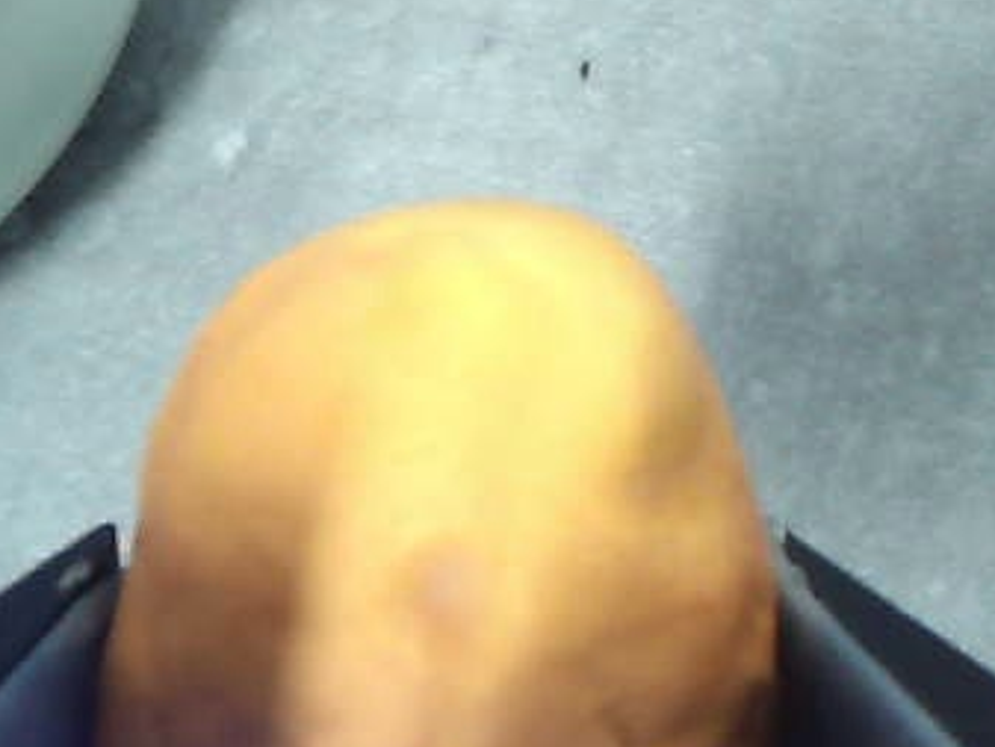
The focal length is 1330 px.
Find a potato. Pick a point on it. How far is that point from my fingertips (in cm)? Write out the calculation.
Where the fingertips would meet: at (435, 559), depth ≈ 13.4 cm
Potato: at (438, 574), depth ≈ 9.0 cm
Ahead = object depth - fingertip depth = 9.0 - 13.4 = -4.4 cm
Right of the fingertips ≈ 0.0 cm
Down from the fingertips ≈ -0.7 cm
Distance = √(ahead² + right² + down²) = √((-4.4)² + 0.0² + (-0.7)²) = 4.5 cm
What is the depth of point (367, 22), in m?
0.32
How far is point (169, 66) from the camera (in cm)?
32.8
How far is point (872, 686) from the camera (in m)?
0.10
